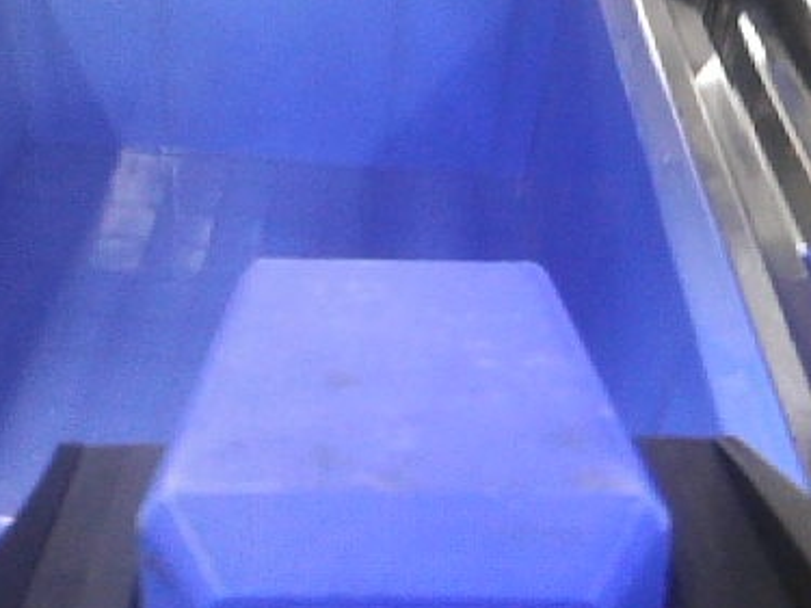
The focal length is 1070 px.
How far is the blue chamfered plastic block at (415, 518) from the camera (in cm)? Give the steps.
Actual span ≈ 3.8 cm
Edges: (141, 518), (665, 518)
Apparent span = 665 - 141 = 524 px
Distance from the camera = focal length · actual span / apparent span = 1070 · 3.8 / 524 = 7.8 cm
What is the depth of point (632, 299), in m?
0.40
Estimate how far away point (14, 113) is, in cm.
63.6
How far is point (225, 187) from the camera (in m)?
0.65
